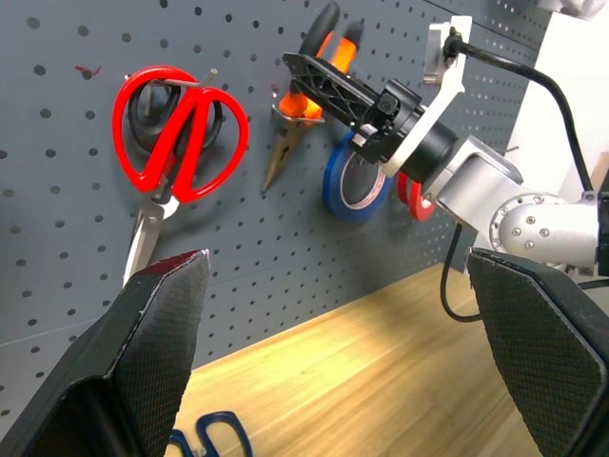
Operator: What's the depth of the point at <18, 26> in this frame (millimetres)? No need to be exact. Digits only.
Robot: 207
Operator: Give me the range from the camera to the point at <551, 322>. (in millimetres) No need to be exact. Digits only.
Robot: 69
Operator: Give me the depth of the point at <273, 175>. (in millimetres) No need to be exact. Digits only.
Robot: 348
